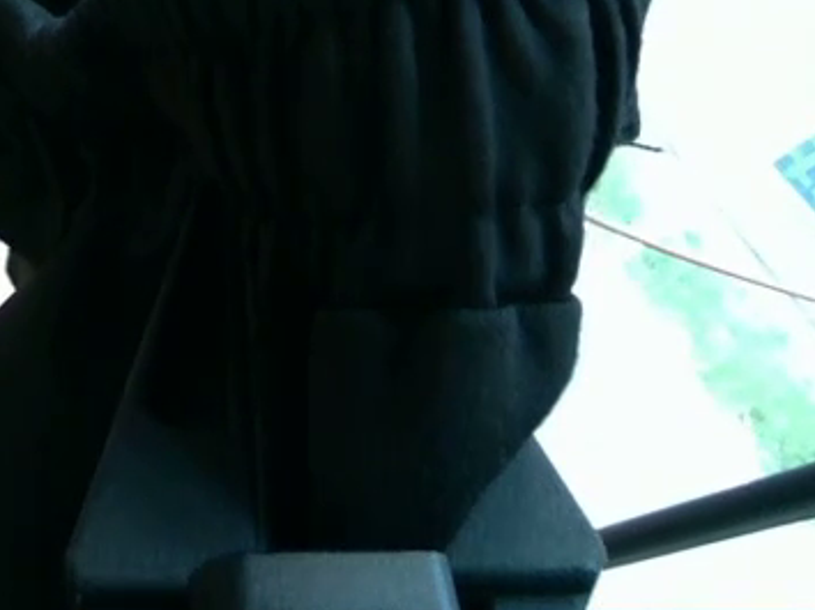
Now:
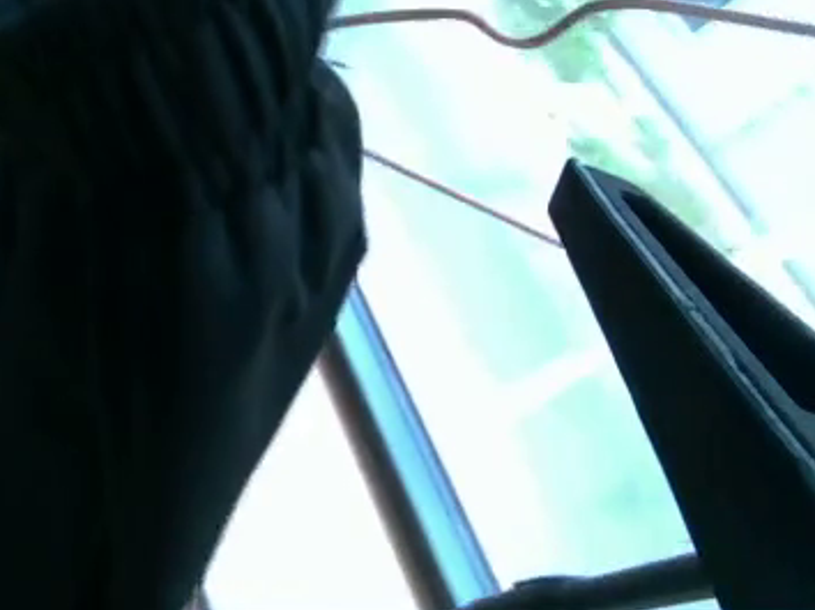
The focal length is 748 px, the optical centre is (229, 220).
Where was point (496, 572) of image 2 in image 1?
hidden
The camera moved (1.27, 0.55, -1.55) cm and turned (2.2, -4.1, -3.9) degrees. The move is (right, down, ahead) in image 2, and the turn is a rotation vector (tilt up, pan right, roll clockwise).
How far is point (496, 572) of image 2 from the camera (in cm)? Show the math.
Match in image 1: hidden, so can't triangulate
Depth by eye ≈ 124.8 cm
